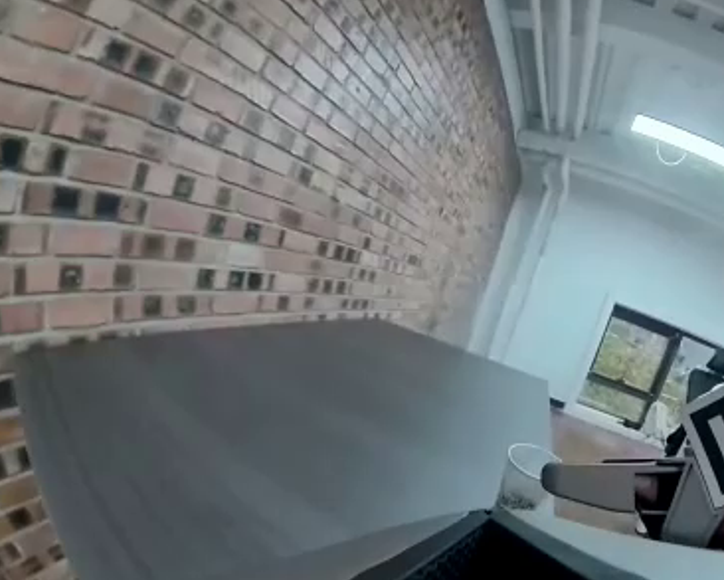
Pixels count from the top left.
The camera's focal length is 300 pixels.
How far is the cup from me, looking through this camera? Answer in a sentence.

The z-distance from the camera to the cup is 0.24 metres.

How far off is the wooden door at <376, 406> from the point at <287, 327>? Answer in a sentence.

I can't find the wooden door in this picture.

